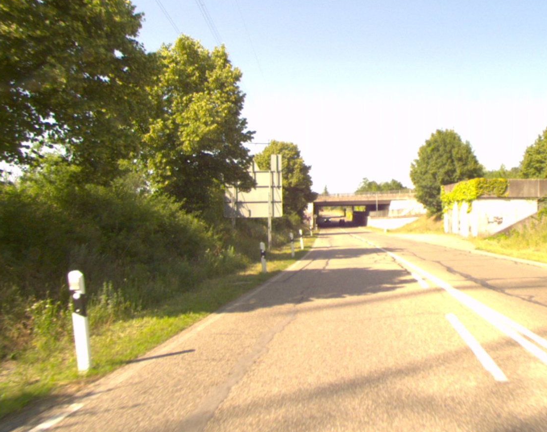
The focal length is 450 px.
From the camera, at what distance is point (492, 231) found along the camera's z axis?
30857 millimetres

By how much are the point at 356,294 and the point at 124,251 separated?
597 centimetres

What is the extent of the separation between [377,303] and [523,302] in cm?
278

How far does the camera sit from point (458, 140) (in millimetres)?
45512

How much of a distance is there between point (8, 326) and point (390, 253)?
625 inches

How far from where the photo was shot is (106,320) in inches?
339

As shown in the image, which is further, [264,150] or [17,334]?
[264,150]

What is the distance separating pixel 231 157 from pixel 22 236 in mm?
10799

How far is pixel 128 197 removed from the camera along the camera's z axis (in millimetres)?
14042

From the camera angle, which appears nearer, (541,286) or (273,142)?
(541,286)

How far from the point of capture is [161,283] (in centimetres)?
1138

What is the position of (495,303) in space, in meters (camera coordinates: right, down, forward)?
(4.22, 1.65, 7.81)

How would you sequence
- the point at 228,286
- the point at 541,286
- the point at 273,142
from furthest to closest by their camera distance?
the point at 273,142, the point at 228,286, the point at 541,286

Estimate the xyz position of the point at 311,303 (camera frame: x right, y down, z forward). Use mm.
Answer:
(874, 1815, 9270)

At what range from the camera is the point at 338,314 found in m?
7.91

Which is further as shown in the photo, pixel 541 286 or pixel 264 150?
pixel 264 150

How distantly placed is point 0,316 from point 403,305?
6.70 meters

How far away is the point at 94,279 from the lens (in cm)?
1042

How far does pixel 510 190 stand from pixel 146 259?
27588 millimetres

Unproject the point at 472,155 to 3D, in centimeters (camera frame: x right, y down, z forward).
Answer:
(2127, -645, 4470)

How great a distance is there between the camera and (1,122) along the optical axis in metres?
8.39

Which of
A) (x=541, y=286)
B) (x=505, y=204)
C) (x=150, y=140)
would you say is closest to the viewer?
(x=541, y=286)

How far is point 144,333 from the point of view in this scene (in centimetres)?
769
